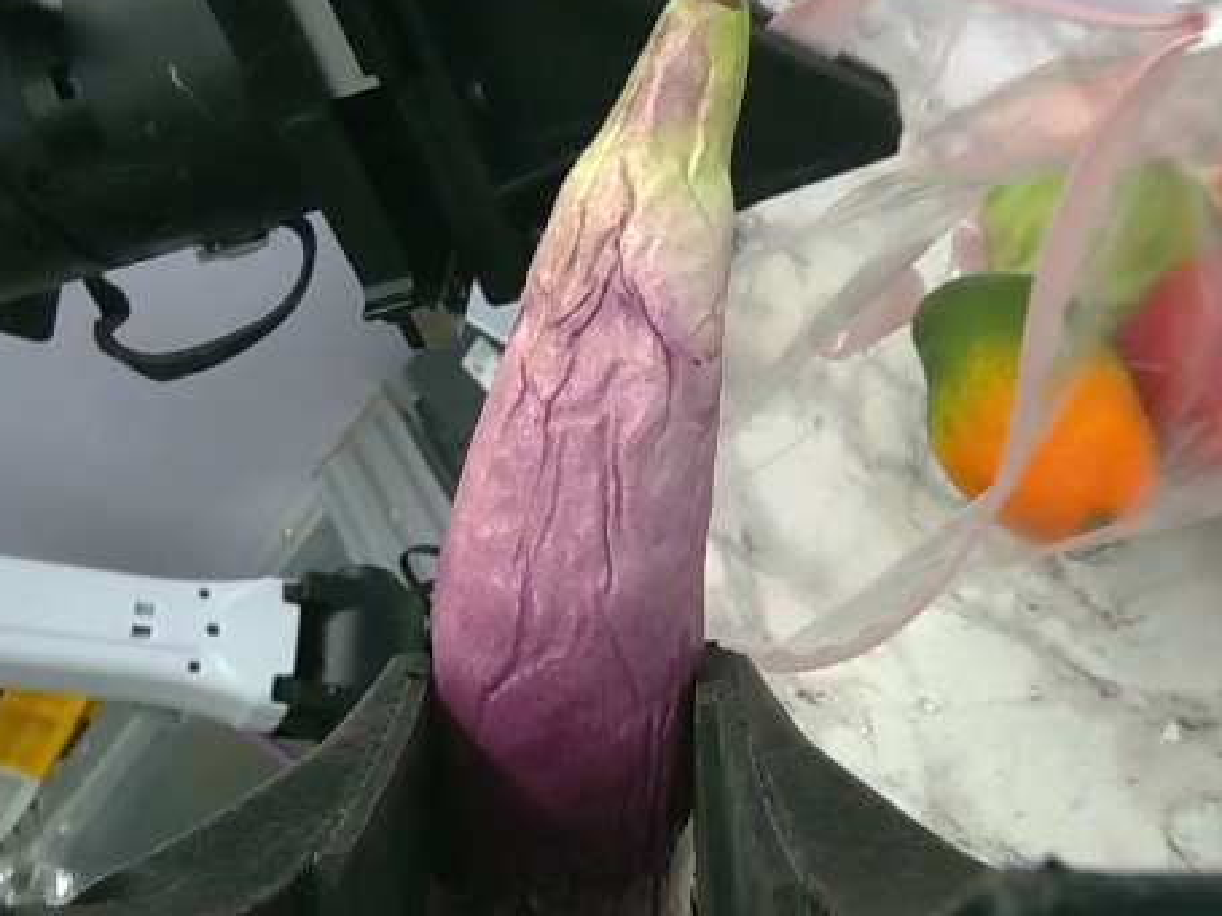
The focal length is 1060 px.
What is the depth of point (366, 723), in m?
0.117
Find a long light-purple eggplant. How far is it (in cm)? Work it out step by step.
Pixel: (584, 479)
Edge pixels: (442, 561), (702, 578)
Apparent size = √((702 − 442)² + (578 − 561)²) = 261 px
Physical size ≈ 3.1 cm
Distance from the camera = focal length × physical size ÷ apparent size = 1060 × 3.1 ÷ 261 = 12.6 cm
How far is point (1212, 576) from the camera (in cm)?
39.3
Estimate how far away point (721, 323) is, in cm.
12.2
